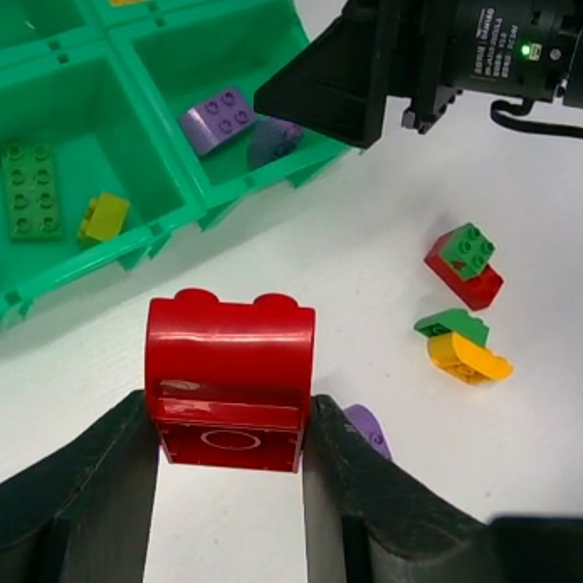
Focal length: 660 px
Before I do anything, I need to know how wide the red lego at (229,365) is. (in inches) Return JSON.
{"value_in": 1.2}

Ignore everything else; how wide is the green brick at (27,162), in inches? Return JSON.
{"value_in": 1.3}

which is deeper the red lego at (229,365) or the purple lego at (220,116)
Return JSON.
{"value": "purple lego"}

